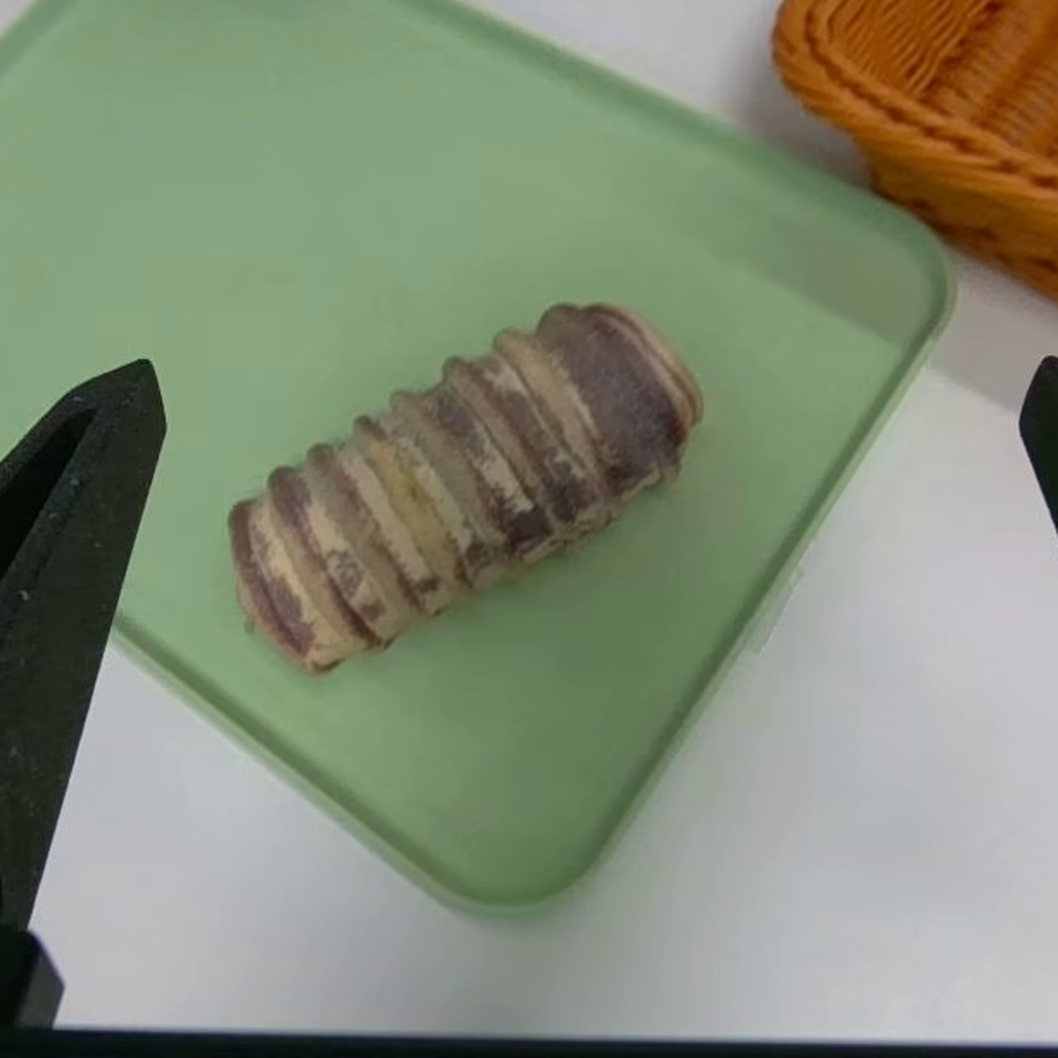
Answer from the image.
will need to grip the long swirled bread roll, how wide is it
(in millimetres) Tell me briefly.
To fit around the long swirled bread roll, the fingers should spread 62 mm.
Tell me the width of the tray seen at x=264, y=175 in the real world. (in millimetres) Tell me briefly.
The breadth of the tray seen at x=264, y=175 is about 268 mm.
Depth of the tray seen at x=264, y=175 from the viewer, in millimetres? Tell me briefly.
The estimated depth of the tray seen at x=264, y=175 from the camera is 432 mm.
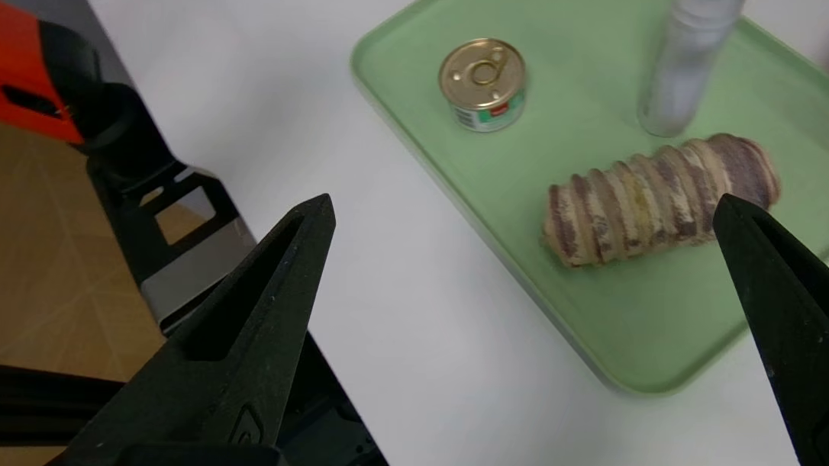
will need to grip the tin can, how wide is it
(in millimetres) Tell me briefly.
To fit around the tin can, the fingers should spread 64 mm.
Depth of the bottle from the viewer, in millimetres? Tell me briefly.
The estimated depth of the bottle from the camera is 332 mm.
